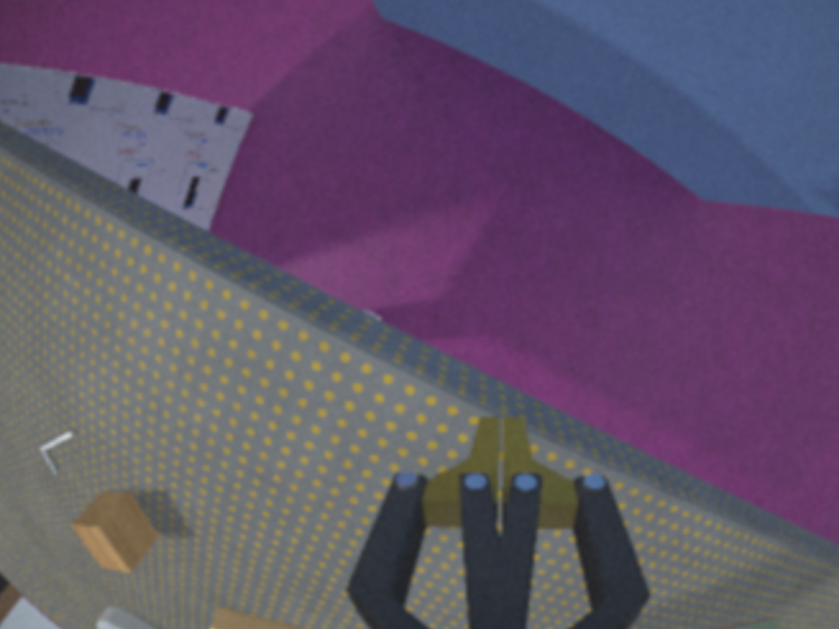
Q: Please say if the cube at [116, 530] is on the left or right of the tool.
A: left
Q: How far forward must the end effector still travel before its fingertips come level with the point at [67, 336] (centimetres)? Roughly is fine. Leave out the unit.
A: 2
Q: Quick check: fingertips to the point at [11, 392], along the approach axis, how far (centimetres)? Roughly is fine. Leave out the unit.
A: 1
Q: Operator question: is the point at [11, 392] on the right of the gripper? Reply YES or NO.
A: NO.
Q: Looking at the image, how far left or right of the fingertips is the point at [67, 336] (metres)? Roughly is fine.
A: left 0.20
